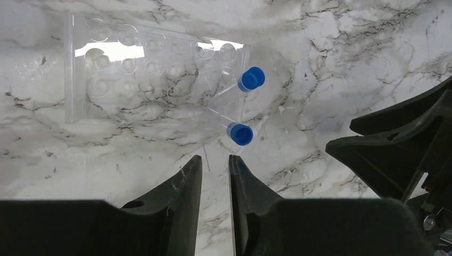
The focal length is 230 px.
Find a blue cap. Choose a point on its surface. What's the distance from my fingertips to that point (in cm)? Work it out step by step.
Where the fingertips would meet: at (216, 160), depth ≈ 14.9 cm
Blue cap: at (251, 81), depth ≈ 14.1 cm
Forward = object depth - fingertip depth = 14.1 - 14.9 = -0.8 cm
Right of the fingertips ≈ 2.2 cm
Down from the fingertips ≈ -4.9 cm
Straight-line distance = √(forward² + right² + down²) = √((-0.8)² + 2.2² + (-4.9)²) = 5.4 cm
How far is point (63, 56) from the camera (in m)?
0.18
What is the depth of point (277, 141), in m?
0.26
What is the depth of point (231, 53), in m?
0.22
